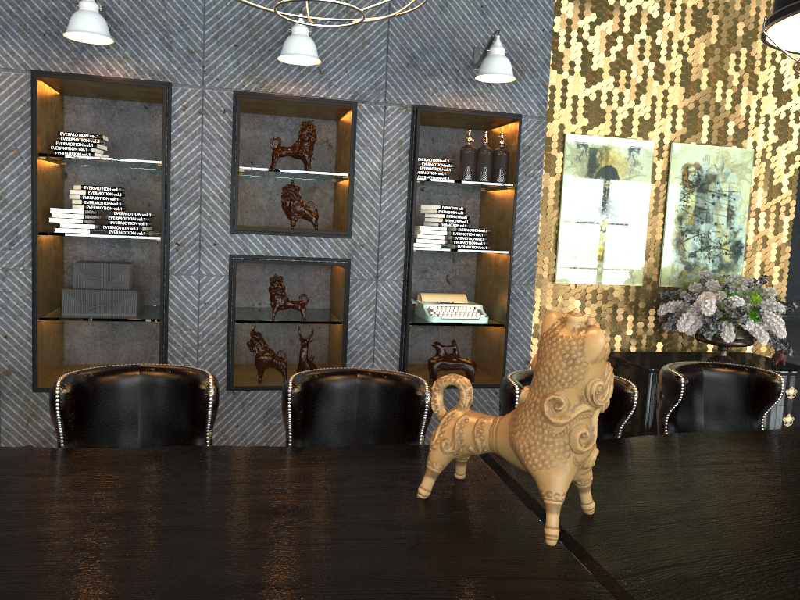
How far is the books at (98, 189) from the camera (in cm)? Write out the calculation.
Edge pixels: (72, 186), (124, 190)
Actual span ≈ 31.2 cm
Span in the image = √((124 − 72)² + (190 − 186)²) = 52 px
Focal length ≈ 690 px
Depth = focal length × actual span / span in the image = 690 × 31.2 / 52 = 414.0 cm
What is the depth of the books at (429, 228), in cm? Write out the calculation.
Edge pixels: (415, 227), (447, 229)
Actual span ≈ 21.2 cm
Span in the image = √((447 − 415)² + (229 − 227)²) = 32 px
Depth = focal length × actual span / span in the image = 690 × 21.2 / 32 = 457.1 cm
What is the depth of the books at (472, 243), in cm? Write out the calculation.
Edge pixels: (451, 242), (488, 243)
Actual span ≈ 25.2 cm
Span in the image = √((488 − 451)² + (243 − 242)²) = 37 px
Depth = focal length × actual span / span in the image = 690 × 25.2 / 37 = 469.9 cm
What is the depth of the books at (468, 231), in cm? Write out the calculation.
Edge pixels: (447, 231), (490, 231)
Actual span ≈ 28.9 cm
Span in the image = 490 − 447 = 43 px
Depth = focal length × actual span / span in the image = 690 × 28.9 / 43 = 463.7 cm
